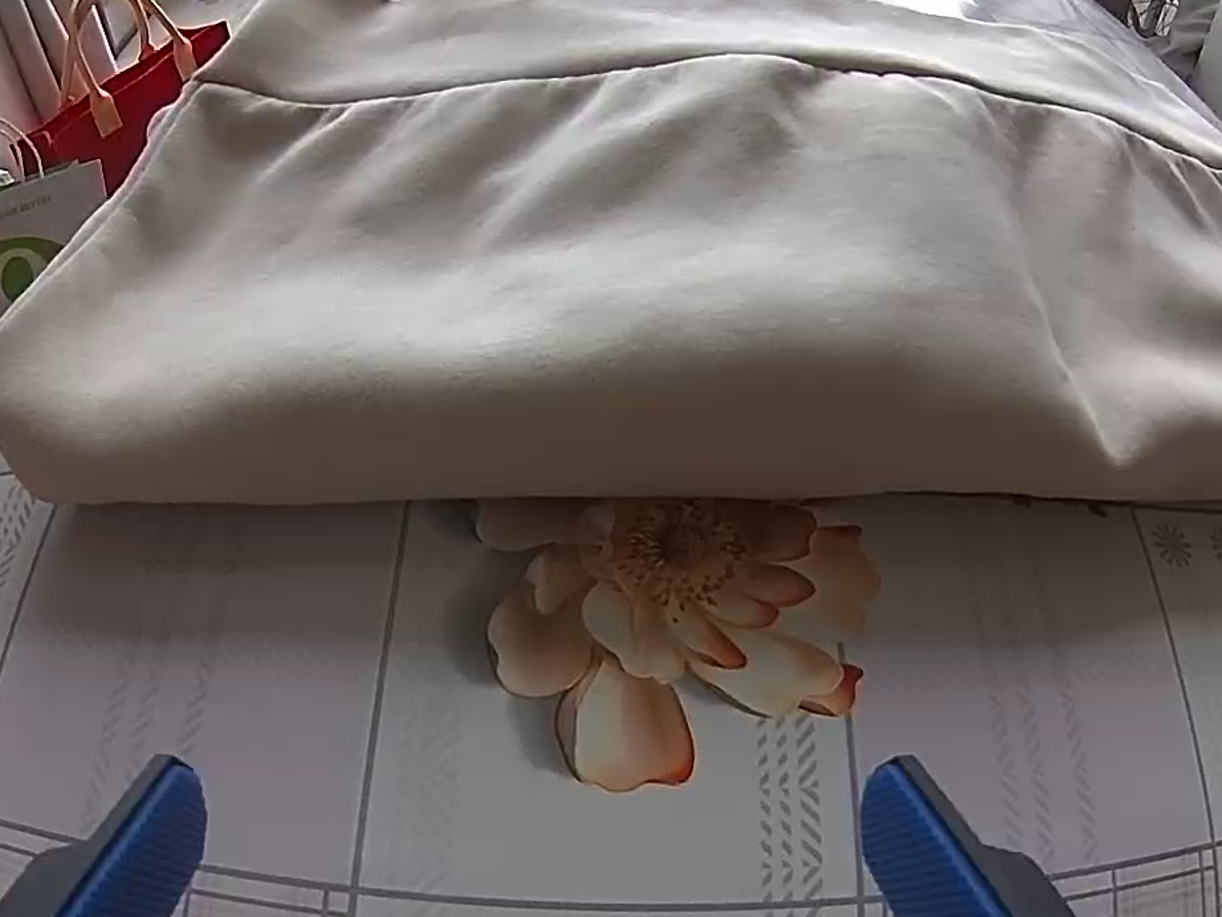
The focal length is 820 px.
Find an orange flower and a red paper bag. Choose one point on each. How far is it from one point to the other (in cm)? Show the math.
Orange flower: pixel (636, 595), depth ~ 17.9 cm
Red paper bag: pixel (98, 123), depth ~ 83.7 cm
Offset across the image ~ 78.7 cm
Depth offset = 83.7 - 17.9 = 65.8 cm
Straight-line distance = sqrt(offset across the image**2 + depth offset**2) = sqrt(78.7**2 + 65.8**2) = 102.6 cm
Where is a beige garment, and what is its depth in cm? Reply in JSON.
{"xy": [533, 237], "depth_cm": 20.3}
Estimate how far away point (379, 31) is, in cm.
26.9
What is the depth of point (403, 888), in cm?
14.7
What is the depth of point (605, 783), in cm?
15.7
